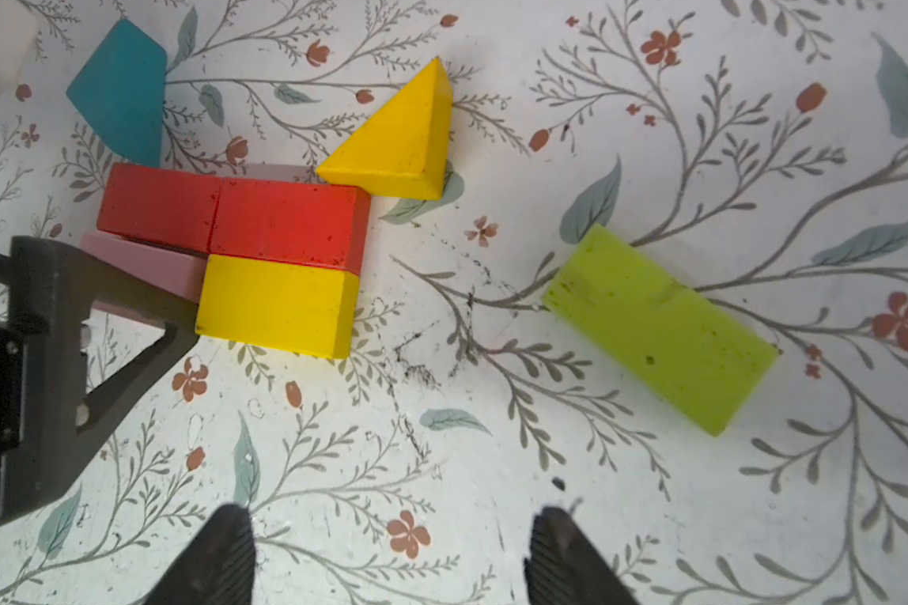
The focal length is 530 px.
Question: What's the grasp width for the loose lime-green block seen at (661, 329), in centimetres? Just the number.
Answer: 2.9

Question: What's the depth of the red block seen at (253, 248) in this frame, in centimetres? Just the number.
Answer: 20.8

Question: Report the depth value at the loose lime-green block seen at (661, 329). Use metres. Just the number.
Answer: 0.159

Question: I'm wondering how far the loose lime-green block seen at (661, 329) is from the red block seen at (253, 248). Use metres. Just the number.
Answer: 0.145

